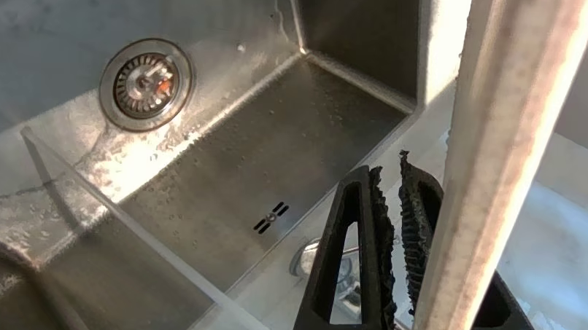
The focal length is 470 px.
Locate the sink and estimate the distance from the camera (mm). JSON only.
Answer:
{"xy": [23, 152], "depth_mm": 510}

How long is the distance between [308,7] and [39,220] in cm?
42.8

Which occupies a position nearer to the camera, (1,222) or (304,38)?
(1,222)

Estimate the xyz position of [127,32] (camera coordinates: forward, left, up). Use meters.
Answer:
(0.528, 0.175, 0.139)

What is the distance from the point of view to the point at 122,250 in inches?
22.99

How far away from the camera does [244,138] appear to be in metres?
0.658

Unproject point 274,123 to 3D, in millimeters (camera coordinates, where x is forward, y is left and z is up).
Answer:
(668, 26, 57)

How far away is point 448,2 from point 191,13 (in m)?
0.296

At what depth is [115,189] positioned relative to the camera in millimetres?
606

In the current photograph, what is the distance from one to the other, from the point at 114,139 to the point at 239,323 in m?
0.261

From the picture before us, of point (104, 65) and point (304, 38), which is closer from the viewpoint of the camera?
point (104, 65)

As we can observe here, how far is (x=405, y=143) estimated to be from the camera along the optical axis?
2.144 ft

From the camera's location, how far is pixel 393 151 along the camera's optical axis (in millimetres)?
635

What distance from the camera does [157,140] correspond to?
0.623 metres

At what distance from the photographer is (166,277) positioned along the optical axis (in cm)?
55.6

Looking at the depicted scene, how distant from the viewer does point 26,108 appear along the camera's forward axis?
1.618 feet

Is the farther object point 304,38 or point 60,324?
point 304,38

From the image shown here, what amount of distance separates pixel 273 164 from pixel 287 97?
0.387 feet
